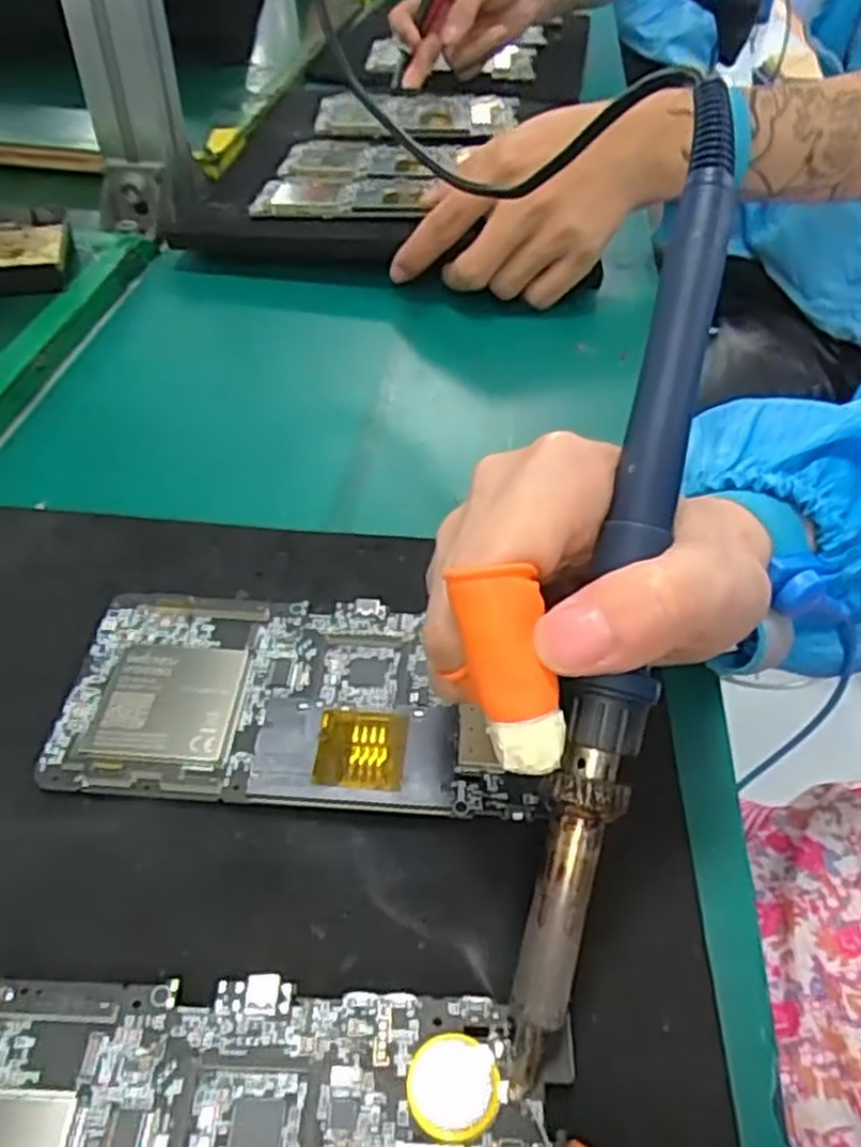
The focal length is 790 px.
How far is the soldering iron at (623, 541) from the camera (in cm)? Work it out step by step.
Opposite edges: (719, 83), (526, 1095)
True size across the view ≈ 23.7 cm
Size in pixels = sqrt((719 - 526)^2 + (1095 - 83)^2) = 1030 px
Distance from the camera = focal length * true size / size in pixels = 790 * 23.7 / 1030 = 18.2 cm
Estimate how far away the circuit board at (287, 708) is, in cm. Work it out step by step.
Opposite edges: (38, 756), (538, 788)
True size across the view ≈ 15.4 cm
Size in pixels = sqrt((538 - 38)^2 + (788 - 756)^2) = 501 px
Distance from the camera = focal length * true size / size in pixels = 790 * 15.4 / 501 = 24.3 cm
